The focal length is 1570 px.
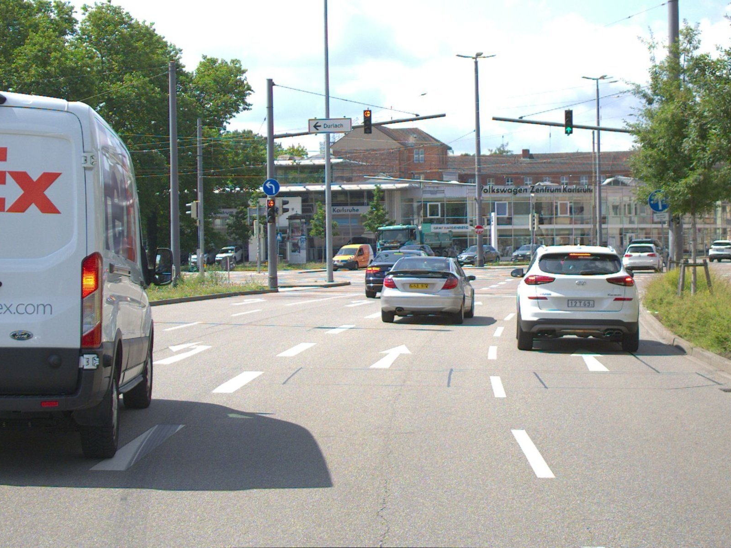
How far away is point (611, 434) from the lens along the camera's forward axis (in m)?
13.3

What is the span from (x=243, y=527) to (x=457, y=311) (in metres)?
23.5

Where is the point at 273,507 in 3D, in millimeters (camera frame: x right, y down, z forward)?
(-549, 1383, 9325)

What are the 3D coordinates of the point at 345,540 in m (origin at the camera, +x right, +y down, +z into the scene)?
(-0.11, 1.42, 8.42)

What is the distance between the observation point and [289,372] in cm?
1956

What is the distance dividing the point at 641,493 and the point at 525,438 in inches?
110

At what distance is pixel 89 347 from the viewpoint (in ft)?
32.7

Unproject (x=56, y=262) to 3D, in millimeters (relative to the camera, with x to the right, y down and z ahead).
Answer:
(-1962, -71, 9923)

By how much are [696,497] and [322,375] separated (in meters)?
9.60

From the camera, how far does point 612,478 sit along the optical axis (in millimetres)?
10739

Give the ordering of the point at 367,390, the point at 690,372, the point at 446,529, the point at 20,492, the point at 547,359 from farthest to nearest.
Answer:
the point at 547,359 > the point at 690,372 > the point at 367,390 > the point at 20,492 > the point at 446,529

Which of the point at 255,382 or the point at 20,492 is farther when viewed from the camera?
the point at 255,382

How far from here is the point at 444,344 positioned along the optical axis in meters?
25.5

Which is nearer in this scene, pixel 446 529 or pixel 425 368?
pixel 446 529

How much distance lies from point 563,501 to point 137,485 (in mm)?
2763

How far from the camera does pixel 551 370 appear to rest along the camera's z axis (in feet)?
67.1

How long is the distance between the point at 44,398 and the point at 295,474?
6.25ft

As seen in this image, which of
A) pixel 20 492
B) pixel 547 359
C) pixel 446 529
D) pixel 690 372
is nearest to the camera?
pixel 446 529

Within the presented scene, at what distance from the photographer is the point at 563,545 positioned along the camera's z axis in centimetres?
827

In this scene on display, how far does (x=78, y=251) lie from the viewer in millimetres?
9956

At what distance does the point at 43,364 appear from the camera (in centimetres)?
986

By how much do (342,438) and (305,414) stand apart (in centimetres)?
193

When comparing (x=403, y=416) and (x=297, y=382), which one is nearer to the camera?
(x=403, y=416)
